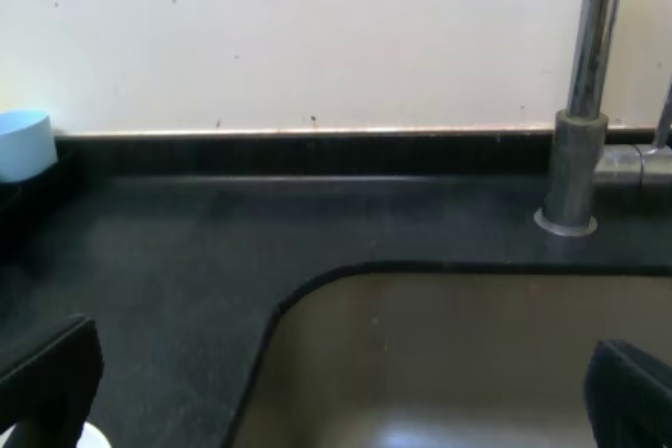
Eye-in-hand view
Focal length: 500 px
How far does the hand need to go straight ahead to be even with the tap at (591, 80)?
282 mm.
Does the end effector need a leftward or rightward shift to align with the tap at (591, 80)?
Right.
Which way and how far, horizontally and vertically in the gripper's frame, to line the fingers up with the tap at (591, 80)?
Right by 172 mm, down by 32 mm.
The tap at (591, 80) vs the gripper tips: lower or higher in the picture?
Higher.
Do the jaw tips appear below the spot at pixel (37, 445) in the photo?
No.
